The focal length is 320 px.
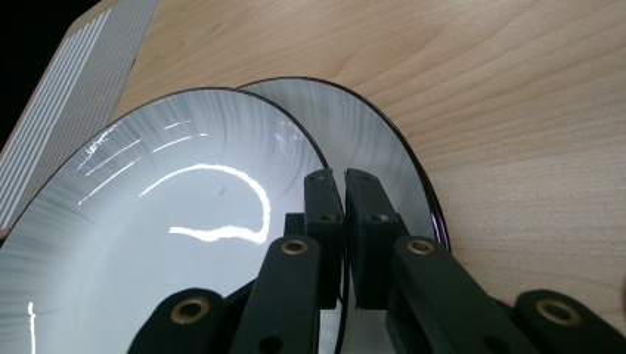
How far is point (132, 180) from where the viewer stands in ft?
0.598

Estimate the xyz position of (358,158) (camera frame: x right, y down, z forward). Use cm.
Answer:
(1.8, -0.7, 12.3)

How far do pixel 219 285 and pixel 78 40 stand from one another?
1.962 feet

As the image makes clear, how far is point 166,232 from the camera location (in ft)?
0.567

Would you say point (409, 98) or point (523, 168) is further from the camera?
point (409, 98)

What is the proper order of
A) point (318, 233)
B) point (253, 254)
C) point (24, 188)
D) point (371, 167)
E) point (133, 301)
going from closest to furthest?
point (318, 233) → point (371, 167) → point (253, 254) → point (133, 301) → point (24, 188)

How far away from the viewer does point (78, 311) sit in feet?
0.559

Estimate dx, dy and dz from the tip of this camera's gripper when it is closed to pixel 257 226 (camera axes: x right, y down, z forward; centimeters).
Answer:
(-3.4, 1.4, 3.5)

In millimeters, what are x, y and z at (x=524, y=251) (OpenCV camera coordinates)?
(74, 26, 111)

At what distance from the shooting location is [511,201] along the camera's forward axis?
0.119 meters

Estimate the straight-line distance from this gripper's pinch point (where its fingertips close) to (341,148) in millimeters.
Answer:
27

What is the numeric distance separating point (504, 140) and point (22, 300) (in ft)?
0.806

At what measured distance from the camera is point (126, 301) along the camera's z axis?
169 millimetres

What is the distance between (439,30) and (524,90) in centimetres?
5.7

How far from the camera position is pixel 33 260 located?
0.172 m

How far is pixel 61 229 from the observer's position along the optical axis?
0.587 feet

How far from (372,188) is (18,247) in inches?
7.71

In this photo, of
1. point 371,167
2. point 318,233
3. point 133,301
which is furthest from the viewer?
point 133,301

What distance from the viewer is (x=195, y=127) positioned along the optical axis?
17.0cm

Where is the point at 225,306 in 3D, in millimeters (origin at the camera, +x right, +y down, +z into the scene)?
(-15, 22, 56)

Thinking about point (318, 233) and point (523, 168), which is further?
point (523, 168)

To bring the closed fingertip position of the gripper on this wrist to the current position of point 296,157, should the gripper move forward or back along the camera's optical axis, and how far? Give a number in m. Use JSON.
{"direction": "forward", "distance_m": 0.021}

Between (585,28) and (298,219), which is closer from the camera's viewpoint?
(298,219)

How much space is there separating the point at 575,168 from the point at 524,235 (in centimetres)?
3.0

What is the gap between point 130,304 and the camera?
16.8cm

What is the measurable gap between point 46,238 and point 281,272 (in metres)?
0.182

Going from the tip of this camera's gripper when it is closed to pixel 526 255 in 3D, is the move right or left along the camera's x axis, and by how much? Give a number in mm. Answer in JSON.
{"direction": "right", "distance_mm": 65}
